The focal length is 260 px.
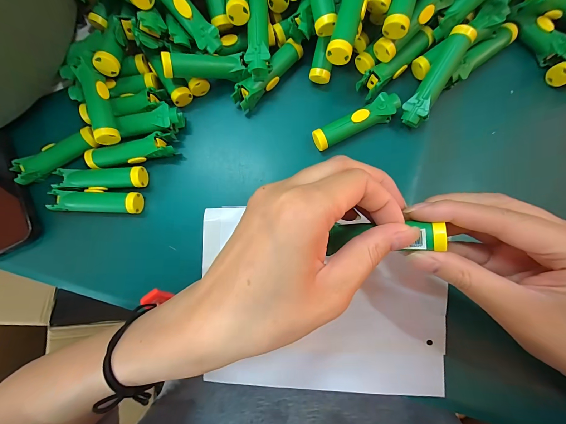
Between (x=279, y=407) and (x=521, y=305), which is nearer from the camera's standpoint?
(x=521, y=305)

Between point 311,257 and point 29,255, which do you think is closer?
point 311,257

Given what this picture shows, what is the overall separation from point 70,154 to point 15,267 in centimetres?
11.9

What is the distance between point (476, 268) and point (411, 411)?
0.23 meters

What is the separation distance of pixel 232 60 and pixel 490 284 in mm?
261

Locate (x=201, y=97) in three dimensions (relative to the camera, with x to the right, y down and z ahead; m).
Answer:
(-0.081, -0.115, 0.260)

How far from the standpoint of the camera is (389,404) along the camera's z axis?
294 mm

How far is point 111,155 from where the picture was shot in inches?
9.79

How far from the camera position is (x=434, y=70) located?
0.22 metres

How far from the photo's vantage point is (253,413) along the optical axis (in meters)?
0.27

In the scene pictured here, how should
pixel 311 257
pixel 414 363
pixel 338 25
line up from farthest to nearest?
pixel 414 363 > pixel 338 25 > pixel 311 257

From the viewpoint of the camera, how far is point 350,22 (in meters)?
0.20

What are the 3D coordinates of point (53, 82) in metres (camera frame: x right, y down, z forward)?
(-0.221, -0.126, 0.251)

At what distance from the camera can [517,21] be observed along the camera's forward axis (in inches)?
9.53

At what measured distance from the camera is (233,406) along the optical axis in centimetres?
28.5

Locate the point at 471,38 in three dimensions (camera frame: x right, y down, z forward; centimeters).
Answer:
(15.4, -14.1, 21.1)

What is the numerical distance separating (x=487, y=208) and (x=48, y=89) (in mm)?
376

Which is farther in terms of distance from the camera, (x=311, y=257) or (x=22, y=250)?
(x=22, y=250)

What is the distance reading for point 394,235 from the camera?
142mm

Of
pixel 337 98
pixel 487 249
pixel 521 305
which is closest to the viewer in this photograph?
pixel 521 305

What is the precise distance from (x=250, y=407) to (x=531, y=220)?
0.30 metres

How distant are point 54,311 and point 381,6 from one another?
0.66 m

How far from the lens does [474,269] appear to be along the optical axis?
149mm
